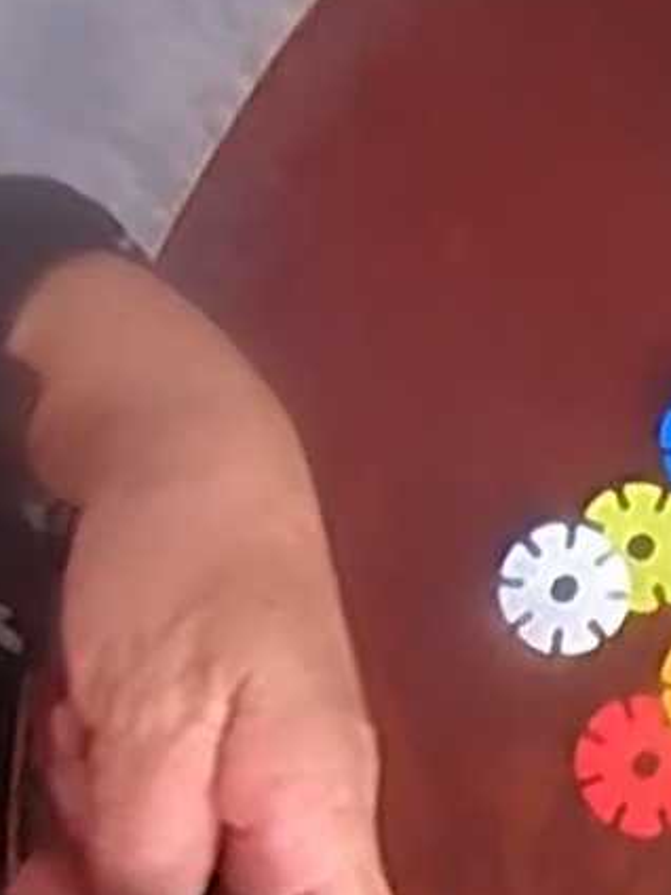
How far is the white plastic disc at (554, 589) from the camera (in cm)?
40.9
